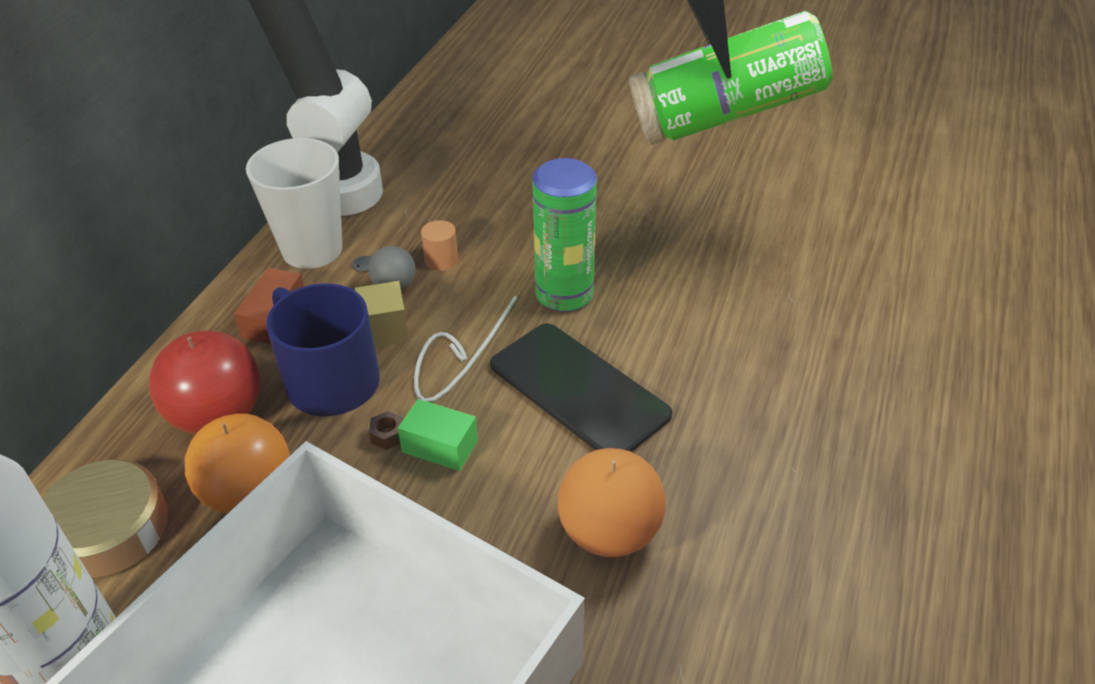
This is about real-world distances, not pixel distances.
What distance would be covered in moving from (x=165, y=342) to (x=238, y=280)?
9.5 centimetres

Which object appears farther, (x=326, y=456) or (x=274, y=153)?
(x=274, y=153)

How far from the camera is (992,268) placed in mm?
915

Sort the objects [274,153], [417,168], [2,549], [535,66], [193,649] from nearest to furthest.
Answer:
[2,549] < [193,649] < [274,153] < [417,168] < [535,66]

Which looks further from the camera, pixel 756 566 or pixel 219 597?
pixel 756 566

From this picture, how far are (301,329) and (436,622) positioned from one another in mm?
289

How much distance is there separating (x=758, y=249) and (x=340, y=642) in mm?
537

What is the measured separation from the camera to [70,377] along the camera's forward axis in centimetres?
120.7

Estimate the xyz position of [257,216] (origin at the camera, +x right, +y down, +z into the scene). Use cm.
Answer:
(-45.1, -19.5, 150.8)

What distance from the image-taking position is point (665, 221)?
974 mm

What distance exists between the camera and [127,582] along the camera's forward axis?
682 millimetres

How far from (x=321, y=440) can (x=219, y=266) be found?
76.5 cm

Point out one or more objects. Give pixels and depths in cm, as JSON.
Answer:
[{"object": "can", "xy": [109, 514], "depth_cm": 68.2}, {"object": "jar", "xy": [752, 88], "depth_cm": 76.4}]

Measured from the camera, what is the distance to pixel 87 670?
0.561 metres

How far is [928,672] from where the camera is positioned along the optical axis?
2.057 feet

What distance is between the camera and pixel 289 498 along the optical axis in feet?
2.193

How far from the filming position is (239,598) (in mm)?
663

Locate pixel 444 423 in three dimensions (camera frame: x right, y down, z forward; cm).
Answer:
(-7.9, 6.3, 74.6)
